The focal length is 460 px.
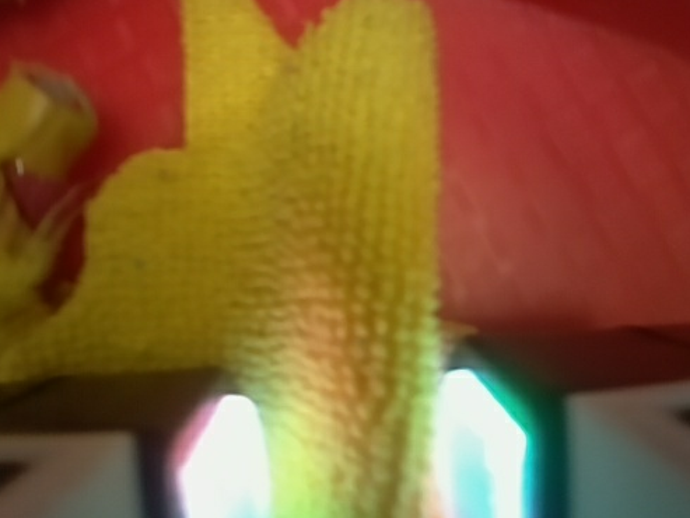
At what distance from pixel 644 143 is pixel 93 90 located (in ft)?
0.29

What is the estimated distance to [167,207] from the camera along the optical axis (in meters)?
0.07

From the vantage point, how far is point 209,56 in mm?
68

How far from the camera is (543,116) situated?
7.2cm

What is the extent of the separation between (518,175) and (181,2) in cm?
5.9

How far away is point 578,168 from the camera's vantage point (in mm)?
73

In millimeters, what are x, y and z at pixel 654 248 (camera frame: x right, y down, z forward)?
(52, -2, 74)

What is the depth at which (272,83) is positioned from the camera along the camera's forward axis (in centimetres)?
6.8

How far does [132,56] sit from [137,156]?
16mm

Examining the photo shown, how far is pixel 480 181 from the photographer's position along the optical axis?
0.234ft

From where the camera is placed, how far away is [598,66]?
2.87 inches

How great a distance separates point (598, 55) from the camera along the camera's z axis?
7.3 cm

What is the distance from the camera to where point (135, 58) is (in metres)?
0.07

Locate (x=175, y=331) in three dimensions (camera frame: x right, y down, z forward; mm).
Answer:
(-24, 10, 65)

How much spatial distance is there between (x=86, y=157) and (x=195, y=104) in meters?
0.02

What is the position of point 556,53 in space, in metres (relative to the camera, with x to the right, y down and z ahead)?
(0.035, -0.034, 0.072)
